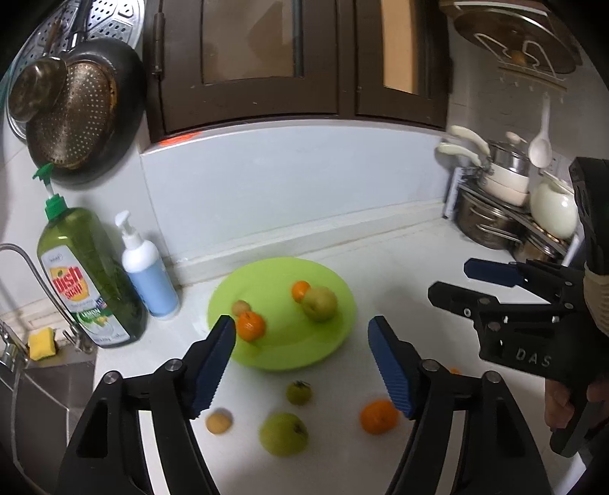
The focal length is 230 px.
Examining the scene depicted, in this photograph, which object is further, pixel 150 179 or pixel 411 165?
pixel 411 165

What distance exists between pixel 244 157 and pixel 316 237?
0.21 metres

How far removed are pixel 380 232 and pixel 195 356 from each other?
0.52 m

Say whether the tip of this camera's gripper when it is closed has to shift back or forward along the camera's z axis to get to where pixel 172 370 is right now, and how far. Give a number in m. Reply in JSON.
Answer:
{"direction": "back", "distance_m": 0.063}

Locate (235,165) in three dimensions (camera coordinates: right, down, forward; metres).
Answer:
(-0.105, -0.146, 0.338)

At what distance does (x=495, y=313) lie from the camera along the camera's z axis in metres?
0.09

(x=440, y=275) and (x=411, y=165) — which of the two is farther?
(x=411, y=165)

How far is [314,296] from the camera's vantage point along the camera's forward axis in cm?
31.5

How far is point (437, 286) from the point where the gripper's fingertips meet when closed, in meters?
0.09

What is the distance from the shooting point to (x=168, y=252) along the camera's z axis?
14.49 inches

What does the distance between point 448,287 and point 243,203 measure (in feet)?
1.10

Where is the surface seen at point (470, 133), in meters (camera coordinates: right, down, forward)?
(0.402, -0.296, 0.387)

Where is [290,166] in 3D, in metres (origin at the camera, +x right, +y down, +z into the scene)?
(-0.019, -0.156, 0.377)

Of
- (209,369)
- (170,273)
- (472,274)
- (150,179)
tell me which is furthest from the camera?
(170,273)

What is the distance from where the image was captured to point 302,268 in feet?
1.35

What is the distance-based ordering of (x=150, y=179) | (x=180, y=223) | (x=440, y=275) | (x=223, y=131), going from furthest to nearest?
(x=440, y=275) > (x=180, y=223) > (x=223, y=131) > (x=150, y=179)

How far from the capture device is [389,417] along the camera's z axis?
0.19 metres

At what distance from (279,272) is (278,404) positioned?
0.23 m

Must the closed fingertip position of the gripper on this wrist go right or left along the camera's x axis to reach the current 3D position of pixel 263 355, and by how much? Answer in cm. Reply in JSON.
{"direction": "left", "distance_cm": 4.9}

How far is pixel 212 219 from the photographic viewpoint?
37.2 cm

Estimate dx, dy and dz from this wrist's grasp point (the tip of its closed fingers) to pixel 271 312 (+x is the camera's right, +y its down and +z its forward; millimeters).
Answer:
(-46, 48, 218)

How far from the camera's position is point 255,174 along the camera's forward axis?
1.181 feet

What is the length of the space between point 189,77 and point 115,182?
0.21m

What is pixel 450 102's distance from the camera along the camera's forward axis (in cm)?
47.8

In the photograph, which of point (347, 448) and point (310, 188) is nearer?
point (347, 448)

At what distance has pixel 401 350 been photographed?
82 mm

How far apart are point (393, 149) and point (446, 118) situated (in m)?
0.32
